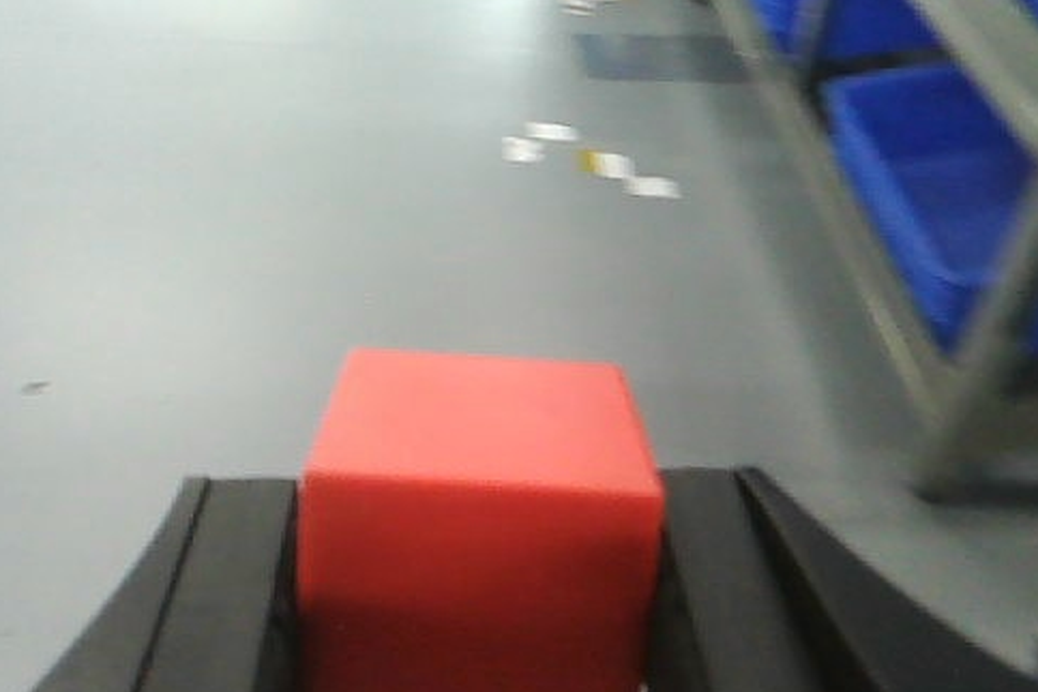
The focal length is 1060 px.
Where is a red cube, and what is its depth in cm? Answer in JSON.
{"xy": [483, 493], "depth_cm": 10.4}
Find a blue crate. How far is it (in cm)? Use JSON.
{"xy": [936, 168], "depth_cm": 161.1}
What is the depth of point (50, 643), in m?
1.138
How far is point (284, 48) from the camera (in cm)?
203.1
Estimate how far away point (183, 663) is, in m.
0.089
